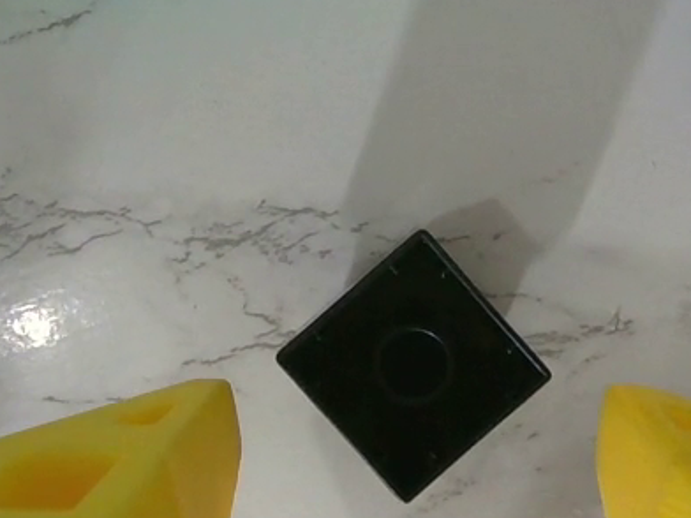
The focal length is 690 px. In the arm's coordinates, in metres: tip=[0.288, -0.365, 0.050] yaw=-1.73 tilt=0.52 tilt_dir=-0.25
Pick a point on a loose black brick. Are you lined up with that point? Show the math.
Loose black brick: pixel (415, 367)
Where the gripper would land: (414, 387)
Offset right in the picture ≈ 0.001 m
Offset up in the picture ≈ 0.003 m
Picture right, in the arm's axes = (cos(yaw), sin(yaw)) = (cos(-1.73), sin(-1.73)) = (-0.159, -0.987)
Picture up, in the arm's axes = (-sin(yaw), cos(yaw)) = (0.987, -0.159)
Move = offset right × picture right + offset up × picture up = 0.001 × (-0.159, -0.987) + 0.003 × (0.987, -0.159) = (0.003, -0.001) m
Goal = tip + move = (0.288, -0.365) + (0.003, -0.001) = (0.291, -0.366) m
Length of the move = √(0.003² + (-0.001)²) = 0.003 m
Lined up (within 0.02 m)? 0.003 < 0.02, so yes
